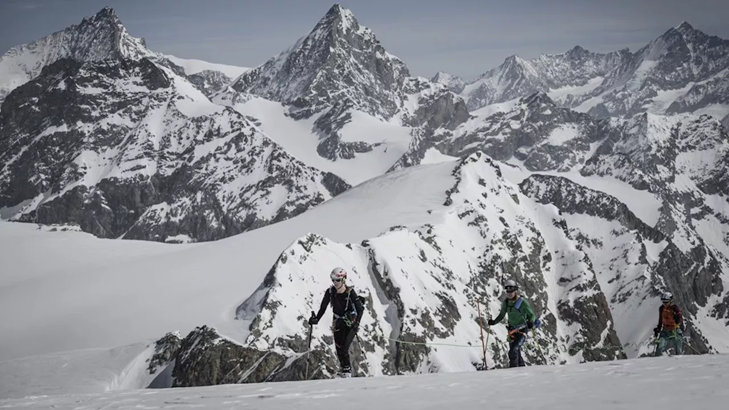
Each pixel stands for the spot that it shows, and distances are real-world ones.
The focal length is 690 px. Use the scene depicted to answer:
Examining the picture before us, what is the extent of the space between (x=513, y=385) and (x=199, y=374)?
2402cm

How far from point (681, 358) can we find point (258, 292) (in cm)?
5996

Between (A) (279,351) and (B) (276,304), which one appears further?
(B) (276,304)

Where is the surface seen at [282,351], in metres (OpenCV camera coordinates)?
(-4.04, 7.19, 33.94)

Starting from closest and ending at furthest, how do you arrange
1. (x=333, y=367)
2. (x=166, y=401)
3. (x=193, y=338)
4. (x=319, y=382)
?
(x=166, y=401), (x=319, y=382), (x=333, y=367), (x=193, y=338)

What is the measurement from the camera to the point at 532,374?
18438mm

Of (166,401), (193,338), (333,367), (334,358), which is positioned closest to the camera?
(166,401)

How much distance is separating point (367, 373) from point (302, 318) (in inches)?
468

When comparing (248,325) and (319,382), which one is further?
(248,325)

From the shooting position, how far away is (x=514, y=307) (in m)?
22.5

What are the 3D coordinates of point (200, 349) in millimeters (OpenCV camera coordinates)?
(-9212, 8094, 38781)

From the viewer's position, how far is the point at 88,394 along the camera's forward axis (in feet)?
59.1

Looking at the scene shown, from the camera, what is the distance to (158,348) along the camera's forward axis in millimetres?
48250

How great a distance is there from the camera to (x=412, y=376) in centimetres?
2031

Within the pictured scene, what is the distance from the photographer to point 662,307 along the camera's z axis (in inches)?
1063

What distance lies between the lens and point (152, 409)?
1553 centimetres

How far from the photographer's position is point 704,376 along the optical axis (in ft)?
50.2

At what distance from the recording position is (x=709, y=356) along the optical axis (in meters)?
19.6

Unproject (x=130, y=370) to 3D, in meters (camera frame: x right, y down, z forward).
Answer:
(-15.76, 11.19, 46.62)

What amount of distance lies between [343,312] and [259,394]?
17.1 ft

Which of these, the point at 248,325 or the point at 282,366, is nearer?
the point at 282,366

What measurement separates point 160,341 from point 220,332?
58.9 ft

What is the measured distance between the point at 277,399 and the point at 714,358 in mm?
11648
